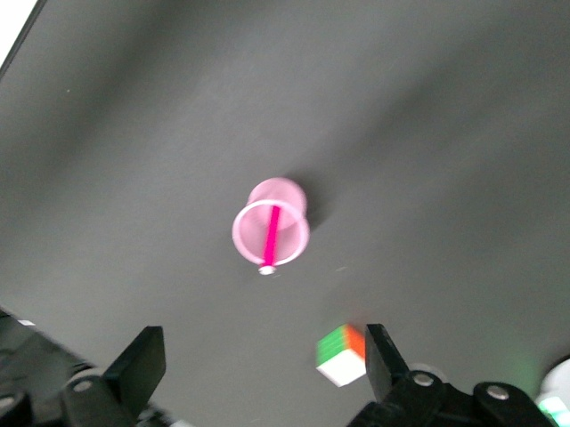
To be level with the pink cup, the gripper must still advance 11.0 inches.
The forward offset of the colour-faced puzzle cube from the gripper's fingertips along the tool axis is 14.8 inches.
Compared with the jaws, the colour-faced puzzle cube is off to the right.
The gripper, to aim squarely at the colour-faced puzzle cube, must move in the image down.
